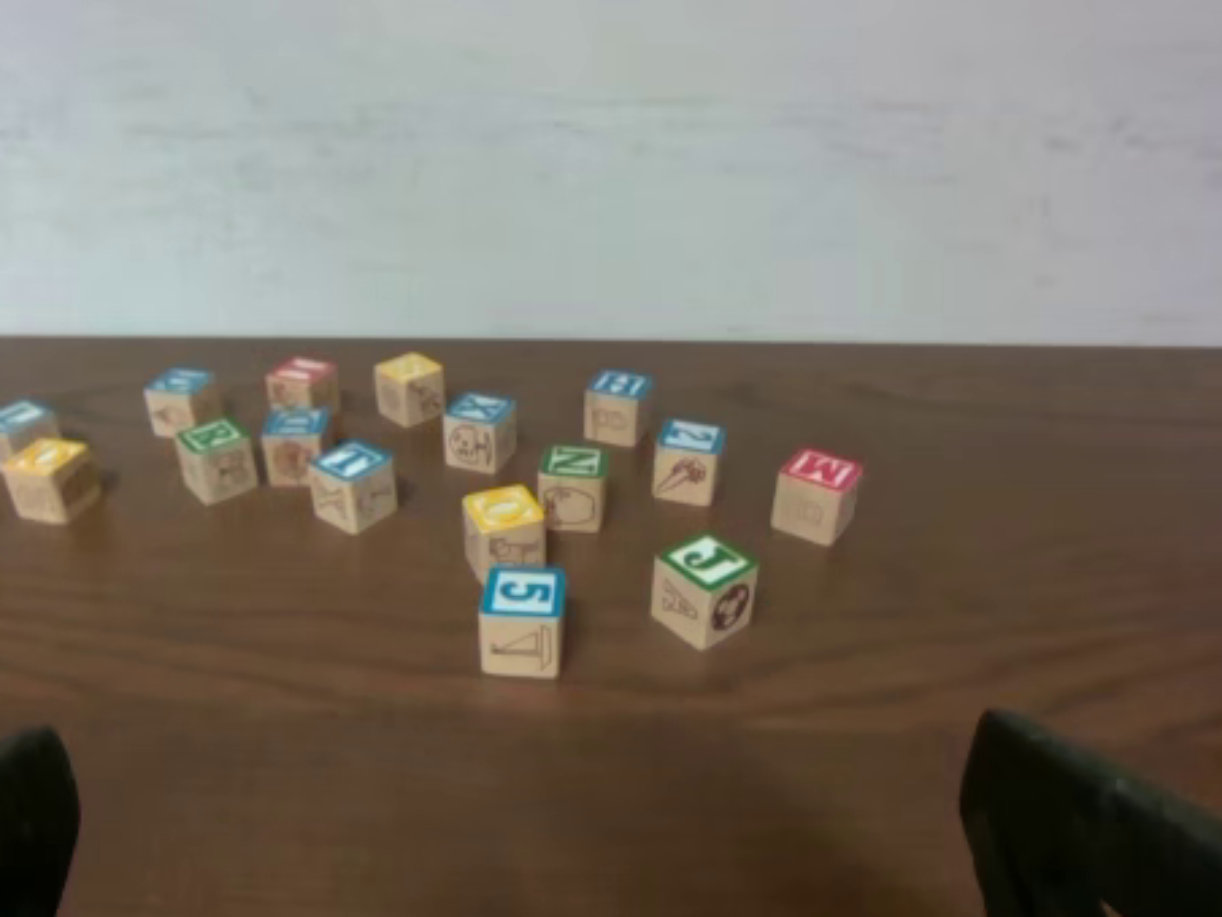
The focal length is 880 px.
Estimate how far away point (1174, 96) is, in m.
0.51
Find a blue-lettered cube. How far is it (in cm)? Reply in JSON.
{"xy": [352, 474], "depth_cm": 41.2}
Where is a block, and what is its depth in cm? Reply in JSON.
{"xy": [706, 572], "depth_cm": 34.4}
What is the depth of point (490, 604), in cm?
32.9
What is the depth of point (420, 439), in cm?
50.0
